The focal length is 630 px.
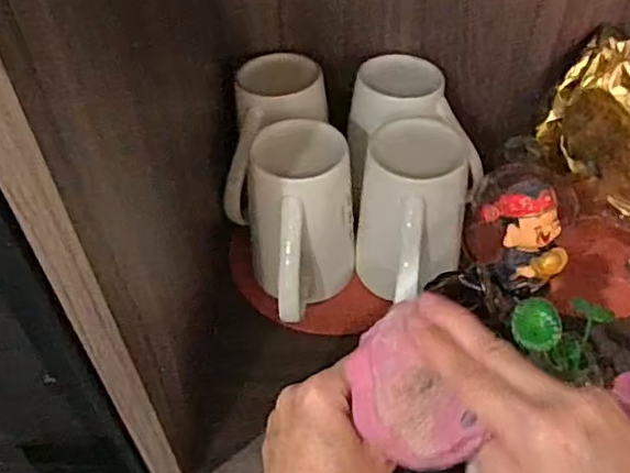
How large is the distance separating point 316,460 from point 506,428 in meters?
0.093

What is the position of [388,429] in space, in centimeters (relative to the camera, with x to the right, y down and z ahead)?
(3.6, 9.4, 30.9)

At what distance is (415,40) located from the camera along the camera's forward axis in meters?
0.486

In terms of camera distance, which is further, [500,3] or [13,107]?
[500,3]

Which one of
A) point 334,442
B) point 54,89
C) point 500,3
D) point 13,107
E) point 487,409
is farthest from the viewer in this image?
point 500,3

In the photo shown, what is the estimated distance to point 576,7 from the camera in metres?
0.461

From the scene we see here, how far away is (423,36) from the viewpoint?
48.5cm

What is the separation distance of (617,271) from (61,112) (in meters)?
0.419

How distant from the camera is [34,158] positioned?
0.194 meters

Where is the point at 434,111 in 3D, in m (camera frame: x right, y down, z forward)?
(0.087, -0.091, 0.463)

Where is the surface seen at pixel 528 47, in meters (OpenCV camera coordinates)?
(0.163, -0.144, 0.485)

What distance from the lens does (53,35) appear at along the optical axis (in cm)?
20.2

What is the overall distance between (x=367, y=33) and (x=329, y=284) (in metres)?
0.191

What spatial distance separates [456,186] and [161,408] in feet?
0.735

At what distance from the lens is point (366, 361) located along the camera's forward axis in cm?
32.5

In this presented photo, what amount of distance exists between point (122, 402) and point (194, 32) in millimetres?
271

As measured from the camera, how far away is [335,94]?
0.500 meters

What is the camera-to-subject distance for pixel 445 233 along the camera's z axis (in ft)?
1.404

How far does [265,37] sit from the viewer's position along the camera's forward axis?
1.557 ft

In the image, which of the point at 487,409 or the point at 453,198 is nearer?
the point at 487,409

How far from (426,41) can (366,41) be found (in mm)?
46

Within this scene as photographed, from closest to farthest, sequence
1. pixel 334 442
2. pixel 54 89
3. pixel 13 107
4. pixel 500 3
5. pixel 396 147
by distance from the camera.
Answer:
pixel 13 107, pixel 54 89, pixel 334 442, pixel 396 147, pixel 500 3

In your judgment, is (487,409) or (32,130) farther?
(487,409)
